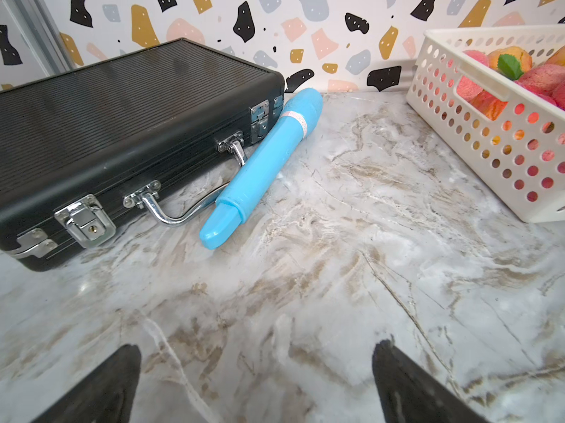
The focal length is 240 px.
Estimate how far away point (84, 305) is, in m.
0.178
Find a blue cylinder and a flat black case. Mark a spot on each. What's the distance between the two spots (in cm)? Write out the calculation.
Blue cylinder: pixel (262, 165), depth ≈ 22.6 cm
Flat black case: pixel (105, 139), depth ≈ 19.5 cm
Gap in the image plane ≈ 13.1 cm
Depth gap = 22.6 − 19.5 = 3.1 cm
Total distance = √(gap in the image plane² + depth gap²) = √(13.1² + 3.1²) = 13.5 cm
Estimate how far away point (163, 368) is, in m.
0.153
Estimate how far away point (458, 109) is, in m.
0.275
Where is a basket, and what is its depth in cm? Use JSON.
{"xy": [493, 146], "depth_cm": 23.7}
